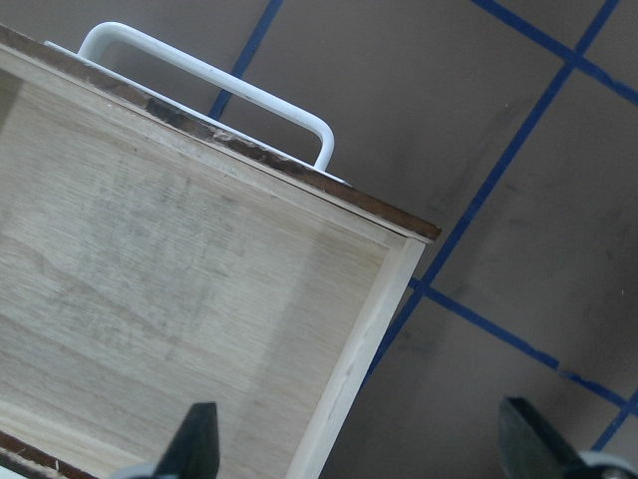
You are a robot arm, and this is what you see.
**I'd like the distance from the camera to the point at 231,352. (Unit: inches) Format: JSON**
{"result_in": 12.7}

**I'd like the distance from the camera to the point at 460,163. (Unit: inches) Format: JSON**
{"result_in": 16.0}

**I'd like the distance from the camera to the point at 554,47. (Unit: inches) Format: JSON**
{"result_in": 15.2}

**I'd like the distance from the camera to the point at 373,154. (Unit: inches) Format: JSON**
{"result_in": 16.0}

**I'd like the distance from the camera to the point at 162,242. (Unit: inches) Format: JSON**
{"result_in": 12.5}

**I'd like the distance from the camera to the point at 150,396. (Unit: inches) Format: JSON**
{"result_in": 12.6}

